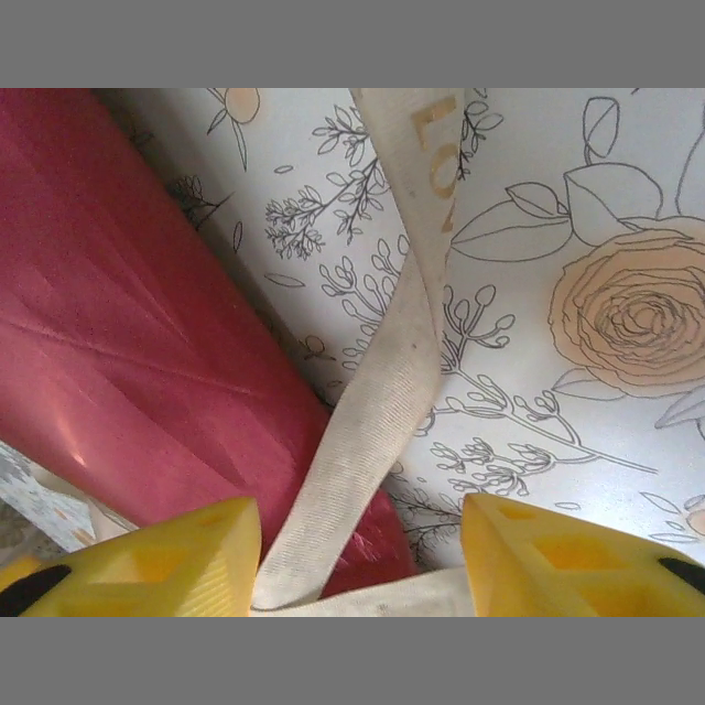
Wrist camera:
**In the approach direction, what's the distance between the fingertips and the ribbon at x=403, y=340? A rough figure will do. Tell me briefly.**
Approx. 3cm.

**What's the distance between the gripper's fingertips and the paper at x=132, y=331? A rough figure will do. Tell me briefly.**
Estimated at 7cm.

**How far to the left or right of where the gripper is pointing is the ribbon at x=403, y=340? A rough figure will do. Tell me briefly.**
1cm to the right, approximately.

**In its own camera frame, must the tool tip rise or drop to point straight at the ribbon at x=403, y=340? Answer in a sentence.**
The answer is up.

